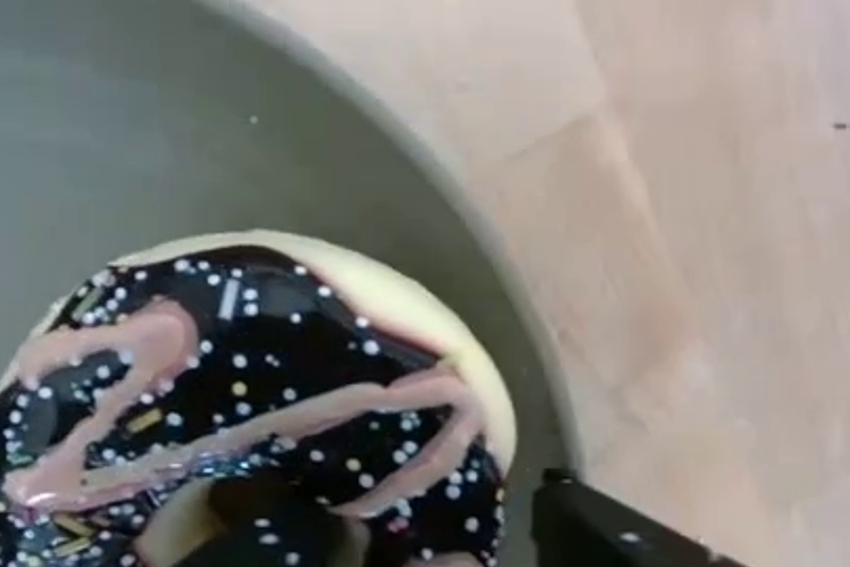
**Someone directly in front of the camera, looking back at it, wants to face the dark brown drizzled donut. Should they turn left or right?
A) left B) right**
B

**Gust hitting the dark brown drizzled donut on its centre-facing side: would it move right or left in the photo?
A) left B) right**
A

